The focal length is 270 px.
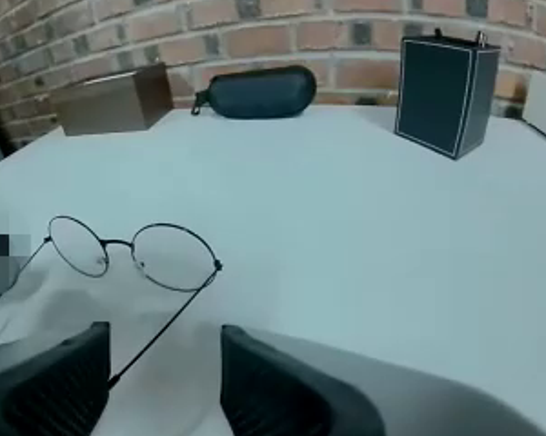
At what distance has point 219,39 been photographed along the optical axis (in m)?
0.415

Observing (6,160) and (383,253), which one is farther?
(6,160)

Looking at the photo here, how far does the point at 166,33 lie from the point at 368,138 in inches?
15.03

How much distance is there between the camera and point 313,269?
0.196m

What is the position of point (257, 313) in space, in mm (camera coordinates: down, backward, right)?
(58, -168, -7)

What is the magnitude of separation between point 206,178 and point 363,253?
16.6 centimetres

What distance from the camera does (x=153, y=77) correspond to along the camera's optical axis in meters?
0.409

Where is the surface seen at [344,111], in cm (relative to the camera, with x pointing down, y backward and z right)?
(-16.0, -43.0, 11.7)

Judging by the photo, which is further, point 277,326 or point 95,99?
point 95,99

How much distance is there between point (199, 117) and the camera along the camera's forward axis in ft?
1.432

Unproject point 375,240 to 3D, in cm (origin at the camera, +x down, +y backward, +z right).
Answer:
(1.7, -21.7, 7.7)

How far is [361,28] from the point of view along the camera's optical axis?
1.306 feet

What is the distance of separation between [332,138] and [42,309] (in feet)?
1.165

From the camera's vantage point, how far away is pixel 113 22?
15.19 inches

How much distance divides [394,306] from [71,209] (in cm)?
29.8

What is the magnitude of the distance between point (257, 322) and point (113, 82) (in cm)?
40.7

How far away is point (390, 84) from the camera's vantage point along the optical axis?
45.0 cm

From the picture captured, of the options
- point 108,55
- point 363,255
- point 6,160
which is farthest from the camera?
point 108,55

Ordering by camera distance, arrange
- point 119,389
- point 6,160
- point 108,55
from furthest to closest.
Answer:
point 108,55 → point 6,160 → point 119,389

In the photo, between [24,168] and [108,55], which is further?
[108,55]

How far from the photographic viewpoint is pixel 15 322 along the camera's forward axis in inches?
5.30

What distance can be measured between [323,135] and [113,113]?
33.2 cm

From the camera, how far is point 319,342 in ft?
0.527
